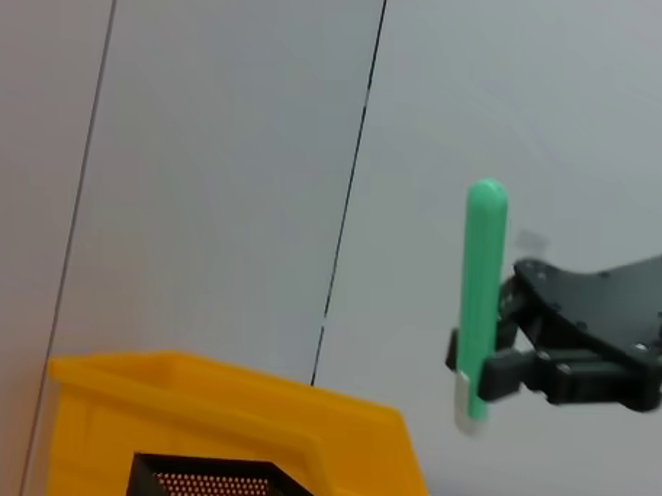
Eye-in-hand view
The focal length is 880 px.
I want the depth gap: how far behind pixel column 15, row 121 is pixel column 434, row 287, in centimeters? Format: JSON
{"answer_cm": 39.6}
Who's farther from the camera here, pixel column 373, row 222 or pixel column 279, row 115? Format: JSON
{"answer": "pixel column 373, row 222"}
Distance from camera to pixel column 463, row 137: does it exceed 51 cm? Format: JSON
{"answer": true}
